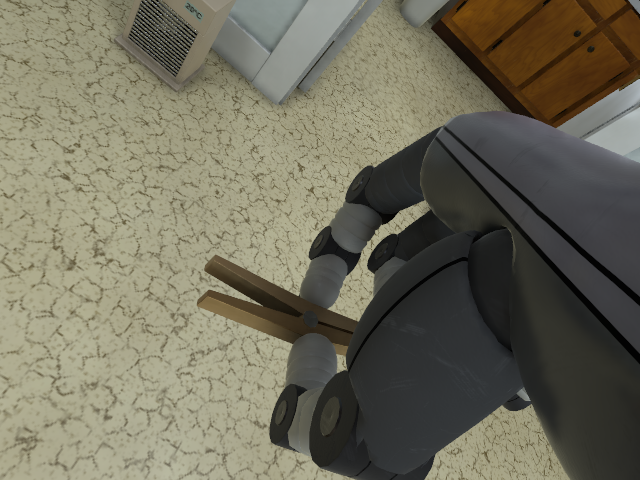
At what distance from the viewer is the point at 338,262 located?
6.43 inches

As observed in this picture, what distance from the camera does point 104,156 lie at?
3.833ft

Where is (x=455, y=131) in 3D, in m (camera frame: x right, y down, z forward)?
(0.032, -0.026, 0.111)

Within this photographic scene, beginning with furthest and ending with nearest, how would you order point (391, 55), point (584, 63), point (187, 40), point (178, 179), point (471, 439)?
1. point (584, 63)
2. point (391, 55)
3. point (471, 439)
4. point (187, 40)
5. point (178, 179)

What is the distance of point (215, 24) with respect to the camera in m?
1.263

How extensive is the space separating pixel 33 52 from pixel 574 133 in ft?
4.952

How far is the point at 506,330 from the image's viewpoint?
0.073 meters

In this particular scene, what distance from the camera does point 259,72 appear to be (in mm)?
1552

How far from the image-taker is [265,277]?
4.237 ft

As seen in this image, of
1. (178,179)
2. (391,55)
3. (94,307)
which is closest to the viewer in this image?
(94,307)

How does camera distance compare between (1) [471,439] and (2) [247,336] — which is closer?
(2) [247,336]

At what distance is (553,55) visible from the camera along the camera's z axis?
2.473 meters

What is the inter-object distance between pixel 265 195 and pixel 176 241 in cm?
33.9

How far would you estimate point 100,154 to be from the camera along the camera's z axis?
3.821ft

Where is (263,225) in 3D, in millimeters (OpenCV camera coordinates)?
(-166, -43, 1365)

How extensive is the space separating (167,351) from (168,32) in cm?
95.6

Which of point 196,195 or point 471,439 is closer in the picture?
point 196,195

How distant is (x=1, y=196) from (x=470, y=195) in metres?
1.151

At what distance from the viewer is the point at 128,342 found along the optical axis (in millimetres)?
1014

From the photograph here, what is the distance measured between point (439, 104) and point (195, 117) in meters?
1.388

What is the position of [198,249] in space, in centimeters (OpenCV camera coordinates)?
(-31.7, 2.5, 120.9)

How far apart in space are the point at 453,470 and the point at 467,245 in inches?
59.84

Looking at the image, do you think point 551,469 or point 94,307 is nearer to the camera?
point 94,307
